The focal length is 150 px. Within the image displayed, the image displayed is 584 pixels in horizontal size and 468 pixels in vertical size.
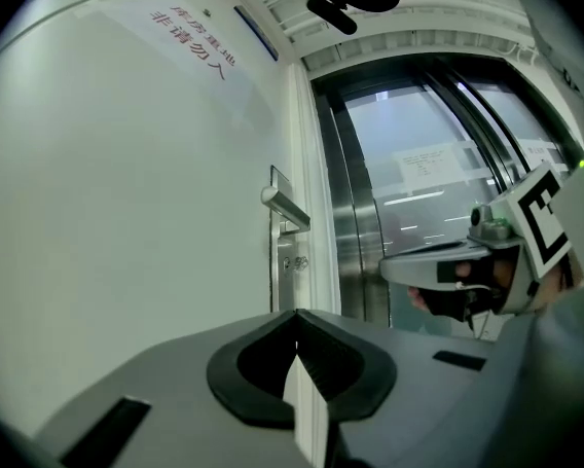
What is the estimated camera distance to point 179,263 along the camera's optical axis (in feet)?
0.421

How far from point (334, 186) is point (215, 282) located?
0.671 m

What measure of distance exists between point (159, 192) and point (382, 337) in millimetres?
200

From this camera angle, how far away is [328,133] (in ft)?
2.609

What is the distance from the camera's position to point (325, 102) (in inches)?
34.14

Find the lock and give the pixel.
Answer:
[298,265]

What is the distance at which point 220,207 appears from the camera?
0.603ft

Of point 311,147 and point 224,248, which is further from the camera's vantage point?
point 311,147

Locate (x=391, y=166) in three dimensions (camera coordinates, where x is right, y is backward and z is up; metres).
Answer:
(0.495, -0.667, 0.342)

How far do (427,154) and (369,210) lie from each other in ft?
1.425

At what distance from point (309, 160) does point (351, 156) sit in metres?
0.501

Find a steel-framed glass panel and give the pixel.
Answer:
(415, 158)

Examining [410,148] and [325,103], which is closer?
[410,148]

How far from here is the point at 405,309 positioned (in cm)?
52.9

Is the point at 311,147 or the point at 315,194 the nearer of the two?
the point at 315,194

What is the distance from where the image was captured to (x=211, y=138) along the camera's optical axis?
0.584ft

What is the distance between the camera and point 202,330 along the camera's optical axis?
5.18 inches

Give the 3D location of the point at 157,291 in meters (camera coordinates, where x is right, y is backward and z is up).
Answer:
(-0.115, -0.105, -0.049)

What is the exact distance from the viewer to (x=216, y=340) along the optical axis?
0.063 meters
